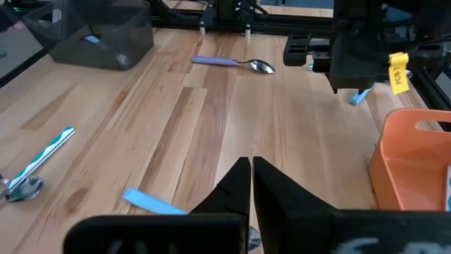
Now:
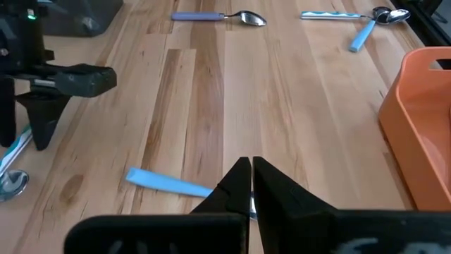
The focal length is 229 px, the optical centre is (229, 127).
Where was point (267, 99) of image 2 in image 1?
[263, 140]
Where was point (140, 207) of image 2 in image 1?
hidden
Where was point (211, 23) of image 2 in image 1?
[225, 68]
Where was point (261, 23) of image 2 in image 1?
[270, 71]
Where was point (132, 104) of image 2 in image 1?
[142, 131]
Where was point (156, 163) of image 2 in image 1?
[152, 186]
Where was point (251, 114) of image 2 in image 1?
[246, 152]
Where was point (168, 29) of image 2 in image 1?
[186, 69]
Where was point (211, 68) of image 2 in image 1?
[218, 106]
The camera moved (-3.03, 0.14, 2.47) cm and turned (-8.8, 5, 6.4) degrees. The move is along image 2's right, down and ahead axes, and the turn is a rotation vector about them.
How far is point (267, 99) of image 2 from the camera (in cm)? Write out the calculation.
In image 1: (263, 140)
Lens distortion: small
Corrected for the turn = (263, 140) rotated by (8.8, -5, -6.4) degrees = (242, 102)
Shift in x = 242 - 267 = -25 px
Pixels from centre = 242 - 229 = 13 px
Depth = (focal length * move right - pixels from centre * move ahead) / shift = (229 * (-3.03) - 13 * 2.47) / (-25) = (-693.87 - 32.11) / (-25) = -725.98 / (-25) = 29.0 cm
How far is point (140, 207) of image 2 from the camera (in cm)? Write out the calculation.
In image 1: hidden, so can't triangulate
Estimated depth ≈ 22.2 cm
